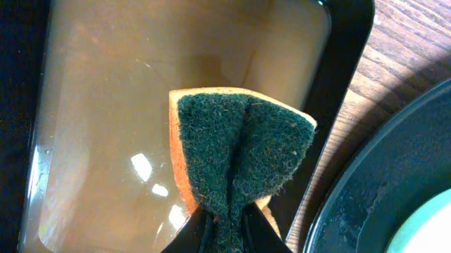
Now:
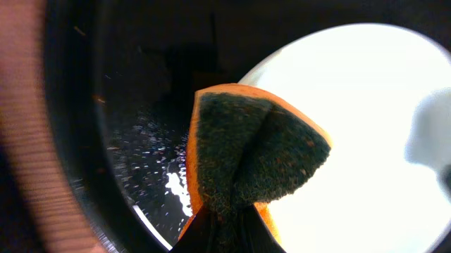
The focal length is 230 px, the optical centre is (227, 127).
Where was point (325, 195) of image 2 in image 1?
out of view
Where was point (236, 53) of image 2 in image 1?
[422, 186]
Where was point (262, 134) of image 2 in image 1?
moved
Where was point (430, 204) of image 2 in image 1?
out of view
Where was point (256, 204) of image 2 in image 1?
on the gripper
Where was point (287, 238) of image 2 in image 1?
out of view
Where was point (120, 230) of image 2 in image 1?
out of view
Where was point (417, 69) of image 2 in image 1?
out of view
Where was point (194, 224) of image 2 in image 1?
on the gripper
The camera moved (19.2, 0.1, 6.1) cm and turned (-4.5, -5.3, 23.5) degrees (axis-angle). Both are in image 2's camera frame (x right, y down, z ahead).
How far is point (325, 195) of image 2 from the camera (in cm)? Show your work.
Match in image 1: out of view, so can't triangulate
Estimated depth ≈ 15.5 cm
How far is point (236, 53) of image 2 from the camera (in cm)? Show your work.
Match in image 1: (422, 186)
Lens distortion: small
With the camera's turn undone = (422, 186) rotated by (4.5, 5.3, -23.5) degrees = (465, 78)
Disparity in x = 465 - 236 = 229 px
Pixels from centre = 465 - 227 = 238 px
Depth = (focal length * move right - pixels from centre * move ahead) / disparity = (230 * 19.2 - 238 * 6.1) / 229 = (4416 - 1451.8) / 229 = 2964.2 / 229 = 12.9 cm
